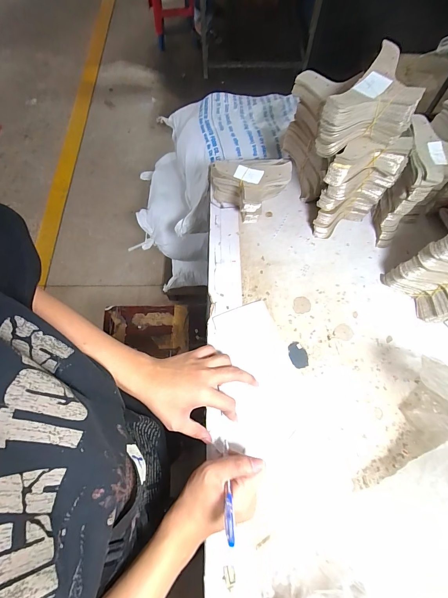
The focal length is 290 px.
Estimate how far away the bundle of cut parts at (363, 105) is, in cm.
40.6
